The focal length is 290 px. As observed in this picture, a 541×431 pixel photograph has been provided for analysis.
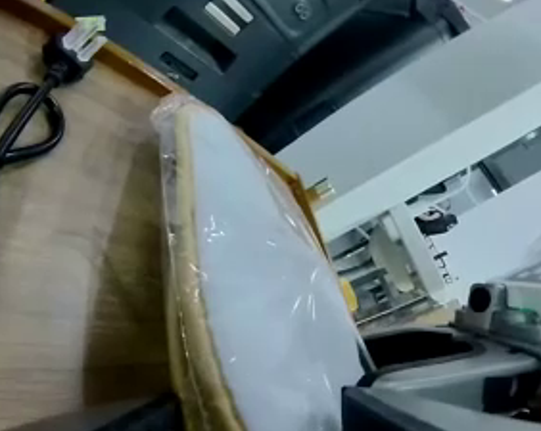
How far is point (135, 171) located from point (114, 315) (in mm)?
93

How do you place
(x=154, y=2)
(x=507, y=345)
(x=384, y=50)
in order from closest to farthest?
(x=507, y=345)
(x=154, y=2)
(x=384, y=50)

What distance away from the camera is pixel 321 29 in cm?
68.1

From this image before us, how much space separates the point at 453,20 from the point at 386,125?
54.8cm

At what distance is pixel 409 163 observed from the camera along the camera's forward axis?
25.10 inches

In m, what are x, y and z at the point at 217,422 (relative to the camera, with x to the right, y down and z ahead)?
(-0.017, 0.067, 0.078)

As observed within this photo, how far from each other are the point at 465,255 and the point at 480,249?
252 mm

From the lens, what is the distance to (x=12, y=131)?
0.101 metres

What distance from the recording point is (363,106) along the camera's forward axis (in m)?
0.721

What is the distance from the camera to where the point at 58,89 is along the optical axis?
148mm

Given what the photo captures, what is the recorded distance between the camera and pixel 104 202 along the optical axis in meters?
0.145

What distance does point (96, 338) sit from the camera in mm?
106

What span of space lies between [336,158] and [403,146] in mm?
166

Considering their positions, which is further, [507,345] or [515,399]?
[507,345]

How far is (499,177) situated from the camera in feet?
14.547

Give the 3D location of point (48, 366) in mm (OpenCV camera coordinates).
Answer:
(-85, 55, 84)

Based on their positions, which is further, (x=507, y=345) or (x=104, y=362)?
(x=507, y=345)
